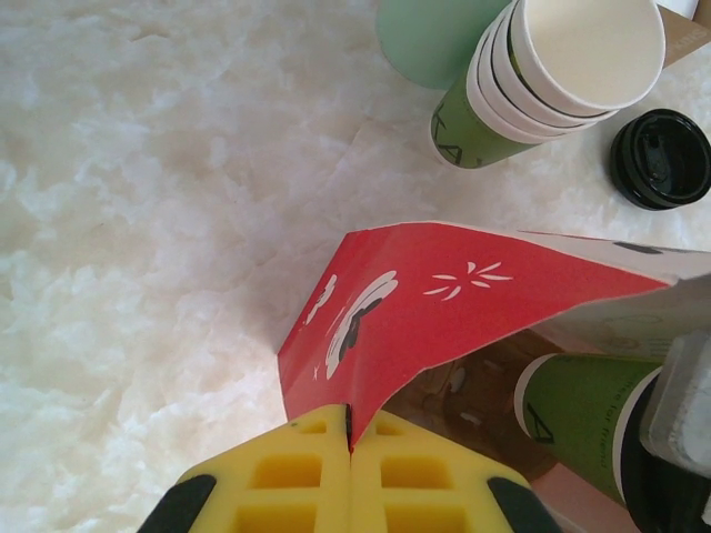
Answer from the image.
Measured from the camera, the closer of the cup @ (583, 418) and the loose black lid @ (661, 159) is the cup.
The spot at pixel (309, 263) sits 34.6 centimeters from the camera.
The straight-line distance between the cup @ (583, 418) and the spot at pixel (76, 474) is 32.3 centimeters.
The spot at pixel (537, 173) sits 39.5 centimeters from the camera.
